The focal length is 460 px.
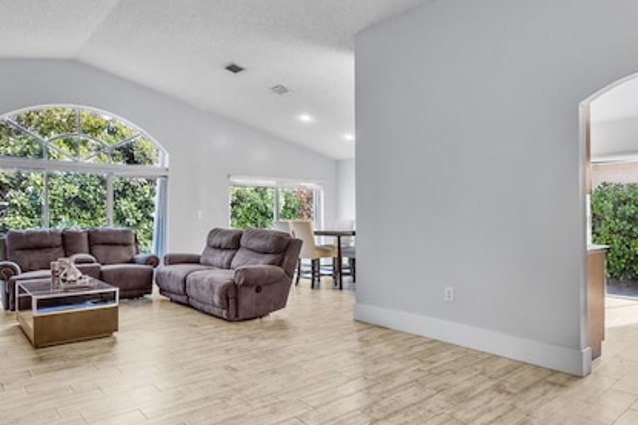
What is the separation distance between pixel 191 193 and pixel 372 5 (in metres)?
4.82

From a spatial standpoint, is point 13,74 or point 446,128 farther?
point 13,74

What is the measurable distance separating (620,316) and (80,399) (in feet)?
16.8

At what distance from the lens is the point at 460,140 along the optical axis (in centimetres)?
387

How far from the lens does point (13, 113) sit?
20.9ft

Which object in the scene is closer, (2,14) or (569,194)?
(569,194)

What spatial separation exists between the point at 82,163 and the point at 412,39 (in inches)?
206

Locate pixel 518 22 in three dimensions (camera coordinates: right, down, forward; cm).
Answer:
(150, -143, 349)

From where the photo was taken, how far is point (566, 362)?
318 cm

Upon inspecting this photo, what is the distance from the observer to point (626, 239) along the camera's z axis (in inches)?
233

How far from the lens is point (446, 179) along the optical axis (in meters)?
3.97

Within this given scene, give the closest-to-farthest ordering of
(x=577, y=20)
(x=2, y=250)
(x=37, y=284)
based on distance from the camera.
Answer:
(x=577, y=20), (x=37, y=284), (x=2, y=250)

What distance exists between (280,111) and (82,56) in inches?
119

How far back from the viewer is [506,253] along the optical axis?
3564 millimetres

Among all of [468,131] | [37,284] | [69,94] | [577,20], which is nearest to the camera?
[577,20]

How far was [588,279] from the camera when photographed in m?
3.29

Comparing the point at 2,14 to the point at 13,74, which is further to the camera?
the point at 13,74

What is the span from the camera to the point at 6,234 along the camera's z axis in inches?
227

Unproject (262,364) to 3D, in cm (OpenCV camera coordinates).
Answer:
(-42, 112, 337)

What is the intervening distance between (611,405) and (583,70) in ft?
7.01

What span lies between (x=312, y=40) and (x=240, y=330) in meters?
3.17

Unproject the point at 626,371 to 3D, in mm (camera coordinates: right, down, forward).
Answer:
(2125, 1102, 3212)

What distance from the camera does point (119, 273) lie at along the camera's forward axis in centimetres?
578
